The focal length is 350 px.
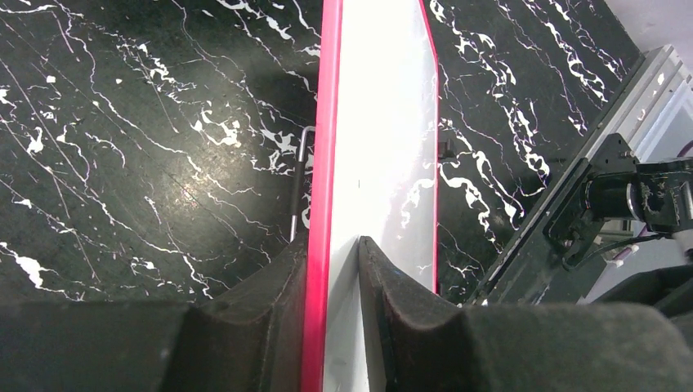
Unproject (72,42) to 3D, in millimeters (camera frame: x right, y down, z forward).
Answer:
(-225, -132, 293)

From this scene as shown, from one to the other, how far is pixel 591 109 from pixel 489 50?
0.611ft

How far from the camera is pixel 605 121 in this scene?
19.79 inches

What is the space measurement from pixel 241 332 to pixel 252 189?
11.80 inches

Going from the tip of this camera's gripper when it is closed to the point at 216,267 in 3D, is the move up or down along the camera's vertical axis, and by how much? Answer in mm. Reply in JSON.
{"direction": "down", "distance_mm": 45}

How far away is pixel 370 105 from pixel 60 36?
0.29 m

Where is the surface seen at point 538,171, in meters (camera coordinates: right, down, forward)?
(0.257, -0.036, 0.456)

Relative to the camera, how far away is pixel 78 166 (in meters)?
0.29

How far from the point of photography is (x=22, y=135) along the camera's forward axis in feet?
0.92

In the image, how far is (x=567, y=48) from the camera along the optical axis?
48.1cm

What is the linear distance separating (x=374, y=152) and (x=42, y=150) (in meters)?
0.28

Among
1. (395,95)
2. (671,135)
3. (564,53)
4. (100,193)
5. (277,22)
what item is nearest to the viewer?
(395,95)

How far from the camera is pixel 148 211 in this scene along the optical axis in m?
0.31

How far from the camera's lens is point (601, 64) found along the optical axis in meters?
0.50

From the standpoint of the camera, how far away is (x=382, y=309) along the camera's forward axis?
0.257 ft

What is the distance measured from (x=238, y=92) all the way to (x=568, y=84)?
17.26 inches

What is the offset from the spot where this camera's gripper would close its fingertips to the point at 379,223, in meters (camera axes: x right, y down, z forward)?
(0.021, -0.006, 0.019)

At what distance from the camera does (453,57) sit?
1.372 feet

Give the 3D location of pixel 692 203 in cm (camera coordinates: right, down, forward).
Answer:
(35.8, 0.4, 35.5)

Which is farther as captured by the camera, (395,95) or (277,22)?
(277,22)

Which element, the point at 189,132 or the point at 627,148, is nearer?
the point at 189,132

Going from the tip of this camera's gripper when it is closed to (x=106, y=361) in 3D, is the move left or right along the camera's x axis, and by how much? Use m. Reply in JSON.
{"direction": "left", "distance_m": 0.018}

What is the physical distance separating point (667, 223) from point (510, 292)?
176mm

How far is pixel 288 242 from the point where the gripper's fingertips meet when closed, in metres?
0.20

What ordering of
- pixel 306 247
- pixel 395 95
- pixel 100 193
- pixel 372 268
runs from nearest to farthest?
pixel 372 268, pixel 306 247, pixel 395 95, pixel 100 193

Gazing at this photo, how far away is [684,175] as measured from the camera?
1.169 feet
